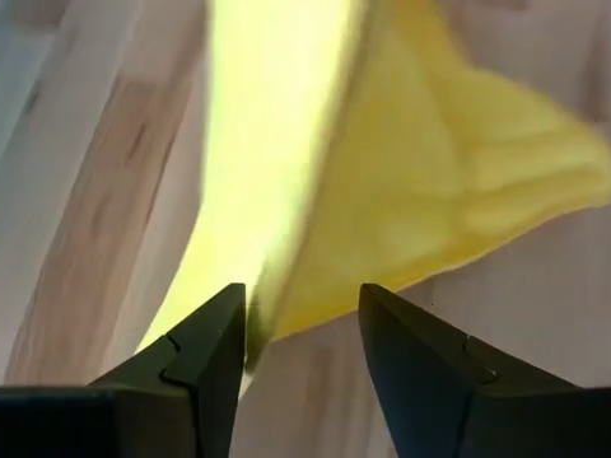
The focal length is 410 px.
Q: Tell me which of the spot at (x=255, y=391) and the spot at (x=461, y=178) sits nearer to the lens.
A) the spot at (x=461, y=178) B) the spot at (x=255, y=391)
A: B) the spot at (x=255, y=391)
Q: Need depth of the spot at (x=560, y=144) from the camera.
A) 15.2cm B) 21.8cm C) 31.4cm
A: B) 21.8cm
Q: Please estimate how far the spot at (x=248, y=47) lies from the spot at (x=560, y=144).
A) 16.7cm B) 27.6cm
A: A) 16.7cm
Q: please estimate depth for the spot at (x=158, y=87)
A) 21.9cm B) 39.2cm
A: A) 21.9cm
